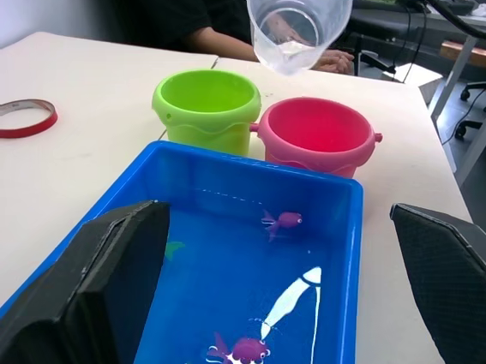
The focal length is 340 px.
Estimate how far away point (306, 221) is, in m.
0.327
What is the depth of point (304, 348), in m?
0.247
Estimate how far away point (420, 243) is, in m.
0.085
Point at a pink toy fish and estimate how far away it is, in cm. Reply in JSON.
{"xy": [288, 220], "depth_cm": 32.9}
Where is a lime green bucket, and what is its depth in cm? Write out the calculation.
Position in the image: (201, 123)
Edge pixels: (154, 96), (256, 118)
Apparent size = √((256 - 154)² + (118 - 96)²) = 104 px
Physical size ≈ 10.6 cm
Distance from the camera = focal length × physical size / apparent size = 340 × 10.6 / 104 = 34.7 cm
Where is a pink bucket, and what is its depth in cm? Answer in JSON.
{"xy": [317, 134], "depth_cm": 39.8}
